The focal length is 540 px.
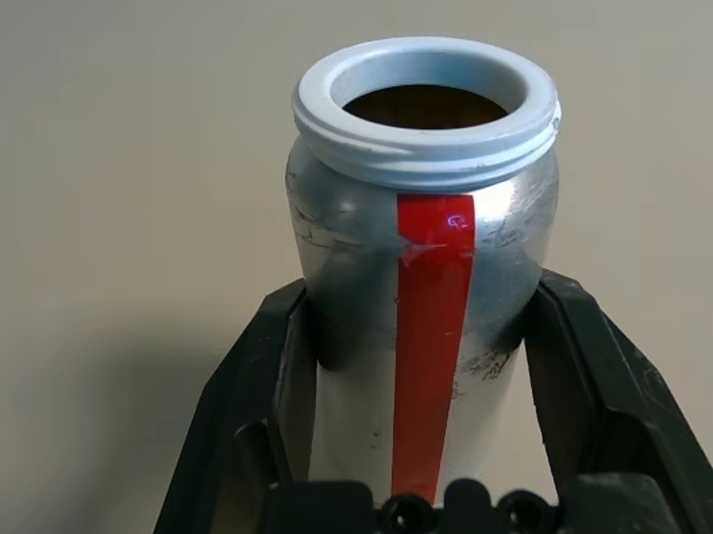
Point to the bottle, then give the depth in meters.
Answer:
[421,255], 0.083 meters

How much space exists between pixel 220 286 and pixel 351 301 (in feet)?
0.482

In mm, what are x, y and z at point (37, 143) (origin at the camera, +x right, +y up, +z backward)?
(-177, 69, -303)

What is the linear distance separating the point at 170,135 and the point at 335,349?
0.826ft

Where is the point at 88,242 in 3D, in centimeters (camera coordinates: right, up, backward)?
(-12.0, 1.1, -24.5)

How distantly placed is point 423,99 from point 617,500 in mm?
78

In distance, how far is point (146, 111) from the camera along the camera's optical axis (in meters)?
0.335

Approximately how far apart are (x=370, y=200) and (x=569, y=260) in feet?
0.645

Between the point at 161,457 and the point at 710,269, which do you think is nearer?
the point at 161,457

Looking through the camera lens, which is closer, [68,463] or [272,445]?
[272,445]

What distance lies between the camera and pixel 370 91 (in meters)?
0.103

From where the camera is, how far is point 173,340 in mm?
205

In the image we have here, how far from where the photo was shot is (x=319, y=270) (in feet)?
0.312

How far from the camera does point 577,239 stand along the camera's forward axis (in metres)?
0.262

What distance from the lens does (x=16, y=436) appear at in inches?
6.86

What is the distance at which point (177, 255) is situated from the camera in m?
0.241

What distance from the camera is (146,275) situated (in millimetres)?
231
